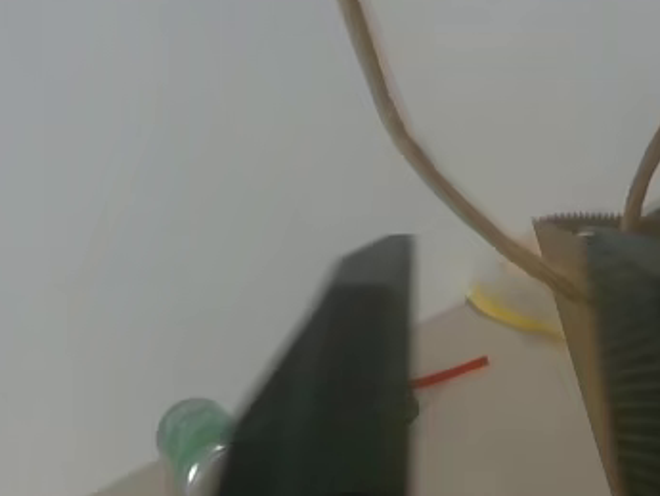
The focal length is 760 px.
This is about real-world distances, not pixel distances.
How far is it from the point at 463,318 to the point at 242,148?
0.834 feet

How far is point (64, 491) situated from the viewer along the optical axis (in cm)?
71.1

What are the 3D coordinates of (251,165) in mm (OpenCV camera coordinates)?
(-68, -75, 702)

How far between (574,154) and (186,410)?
44.3cm

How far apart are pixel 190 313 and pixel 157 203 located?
0.336 feet

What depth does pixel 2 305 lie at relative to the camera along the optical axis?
0.687 meters

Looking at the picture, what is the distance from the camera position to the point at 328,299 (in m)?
0.080

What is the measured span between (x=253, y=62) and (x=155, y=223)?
0.167 m

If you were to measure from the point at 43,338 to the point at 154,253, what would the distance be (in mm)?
117

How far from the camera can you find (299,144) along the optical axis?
70.5 centimetres

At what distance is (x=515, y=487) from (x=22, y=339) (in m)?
0.469

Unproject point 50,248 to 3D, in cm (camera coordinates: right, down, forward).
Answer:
(-23.6, -0.1, 68.7)

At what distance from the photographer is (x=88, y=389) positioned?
0.706m

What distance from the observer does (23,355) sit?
69.5 centimetres

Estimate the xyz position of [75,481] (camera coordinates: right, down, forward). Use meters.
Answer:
(-0.222, 0.207, 0.712)

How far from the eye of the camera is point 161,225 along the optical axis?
2.287 ft

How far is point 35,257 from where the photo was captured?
2.249 feet

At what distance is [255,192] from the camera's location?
27.78 inches
